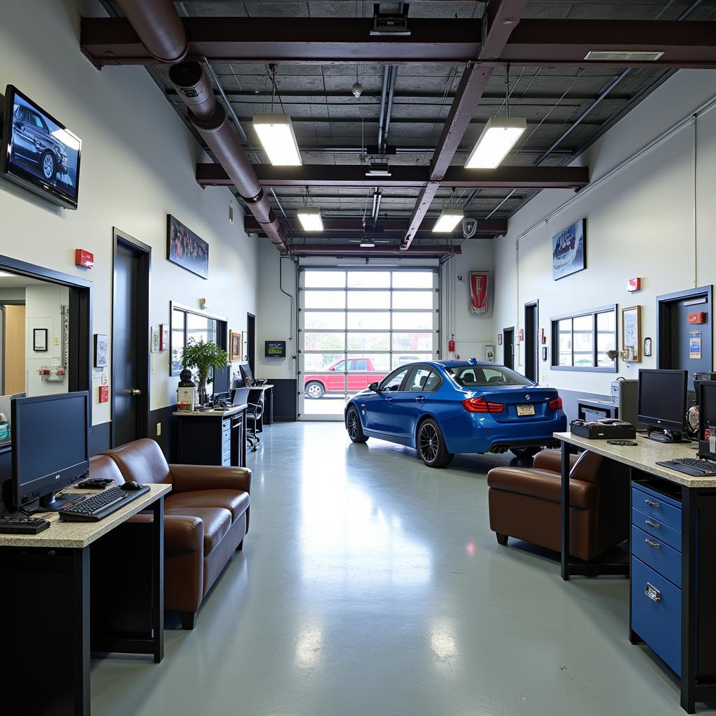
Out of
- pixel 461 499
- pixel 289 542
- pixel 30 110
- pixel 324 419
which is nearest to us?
pixel 30 110

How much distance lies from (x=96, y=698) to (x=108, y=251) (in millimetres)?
3368

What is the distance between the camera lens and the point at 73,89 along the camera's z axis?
3740 millimetres

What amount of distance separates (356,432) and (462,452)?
2.89 m

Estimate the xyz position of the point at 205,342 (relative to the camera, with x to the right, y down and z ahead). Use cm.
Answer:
(-224, -23, 750)

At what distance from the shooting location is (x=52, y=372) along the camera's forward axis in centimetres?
366

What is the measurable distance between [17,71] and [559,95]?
5.55 metres

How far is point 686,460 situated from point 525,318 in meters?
8.16

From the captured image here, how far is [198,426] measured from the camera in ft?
18.8

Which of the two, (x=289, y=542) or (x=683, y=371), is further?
(x=289, y=542)

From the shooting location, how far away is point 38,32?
328cm

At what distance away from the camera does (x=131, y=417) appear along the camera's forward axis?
503 cm

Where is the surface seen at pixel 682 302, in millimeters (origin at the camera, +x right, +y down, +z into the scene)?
(3397, -581, 5336)

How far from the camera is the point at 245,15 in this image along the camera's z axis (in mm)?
4688

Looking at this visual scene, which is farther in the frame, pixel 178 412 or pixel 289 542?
pixel 178 412

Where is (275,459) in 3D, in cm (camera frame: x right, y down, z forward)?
(-119, 146, 732)

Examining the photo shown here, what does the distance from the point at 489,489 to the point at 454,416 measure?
231 cm

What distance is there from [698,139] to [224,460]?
19.4 feet

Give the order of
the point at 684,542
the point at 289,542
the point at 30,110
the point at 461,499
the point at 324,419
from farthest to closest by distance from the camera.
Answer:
the point at 324,419, the point at 461,499, the point at 289,542, the point at 30,110, the point at 684,542

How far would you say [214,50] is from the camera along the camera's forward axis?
4008 millimetres

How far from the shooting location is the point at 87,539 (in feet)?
5.88

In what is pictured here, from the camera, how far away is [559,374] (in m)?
8.69

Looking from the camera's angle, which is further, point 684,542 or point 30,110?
point 30,110
